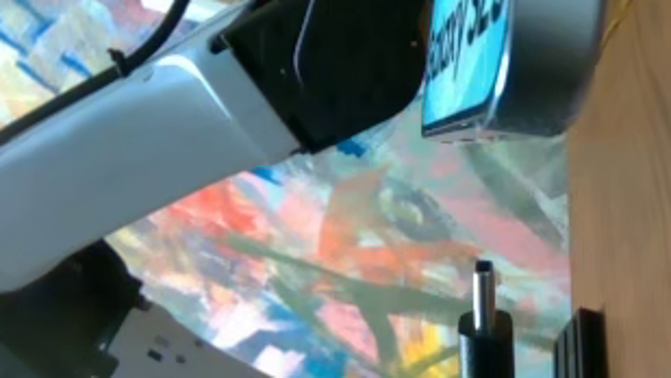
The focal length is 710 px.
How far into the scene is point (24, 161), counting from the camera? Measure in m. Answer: 0.319 m.
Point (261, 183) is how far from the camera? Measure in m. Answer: 1.120 m.
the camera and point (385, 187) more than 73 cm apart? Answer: Yes.
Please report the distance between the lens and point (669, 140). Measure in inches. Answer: 21.7 in.
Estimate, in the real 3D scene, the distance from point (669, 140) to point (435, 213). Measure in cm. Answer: 54.9 cm.
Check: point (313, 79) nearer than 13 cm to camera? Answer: No.
